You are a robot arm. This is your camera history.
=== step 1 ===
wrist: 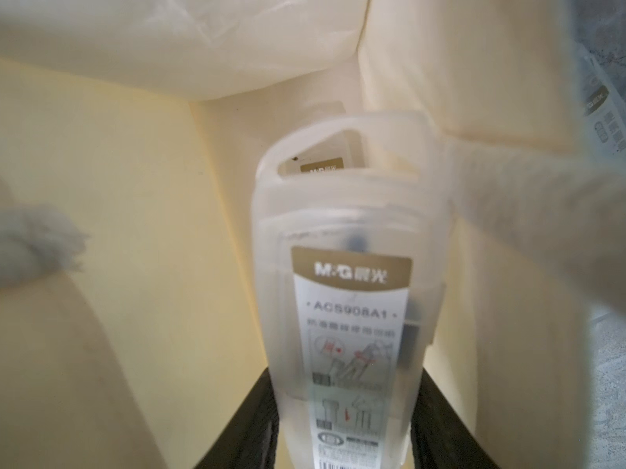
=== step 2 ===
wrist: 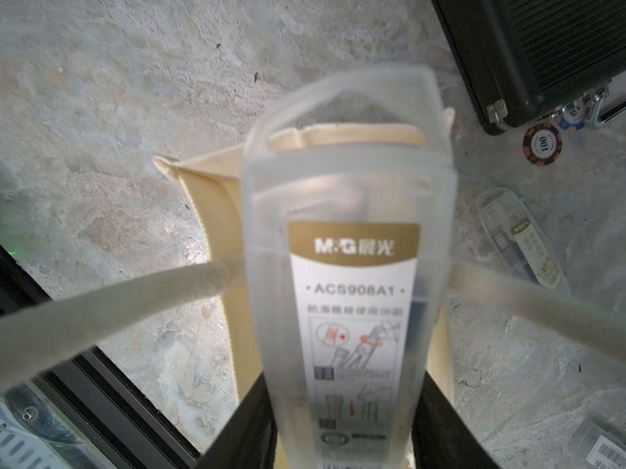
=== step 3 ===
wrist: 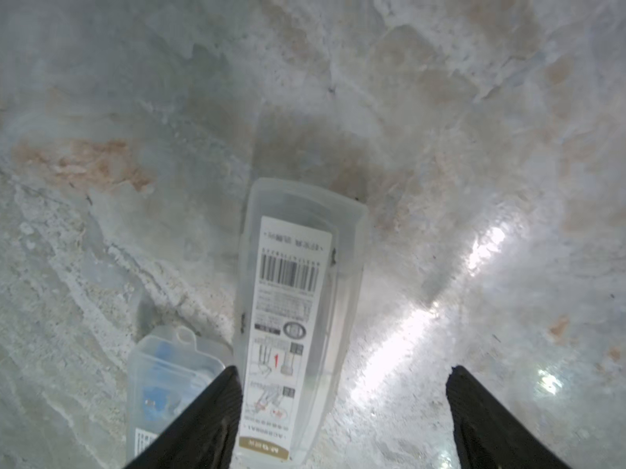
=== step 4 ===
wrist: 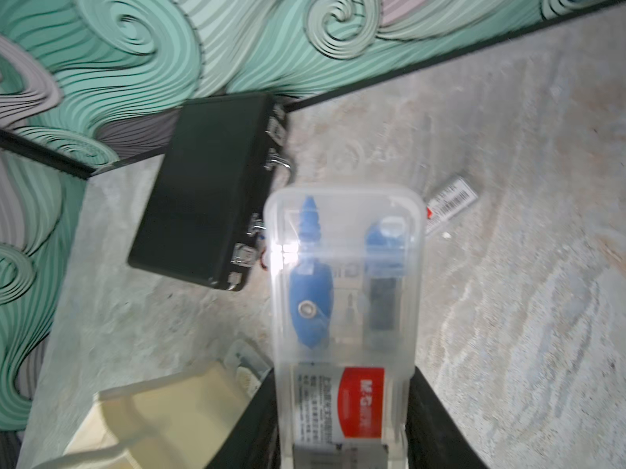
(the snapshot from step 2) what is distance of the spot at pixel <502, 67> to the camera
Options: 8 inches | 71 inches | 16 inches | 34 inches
8 inches
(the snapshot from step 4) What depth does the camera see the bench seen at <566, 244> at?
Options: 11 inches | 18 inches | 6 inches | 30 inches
11 inches
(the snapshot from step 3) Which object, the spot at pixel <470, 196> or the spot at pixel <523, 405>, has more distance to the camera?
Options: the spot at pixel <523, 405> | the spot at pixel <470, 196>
the spot at pixel <523, 405>
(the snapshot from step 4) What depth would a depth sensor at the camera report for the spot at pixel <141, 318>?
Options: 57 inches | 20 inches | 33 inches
20 inches
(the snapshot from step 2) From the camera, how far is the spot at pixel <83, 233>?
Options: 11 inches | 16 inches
11 inches
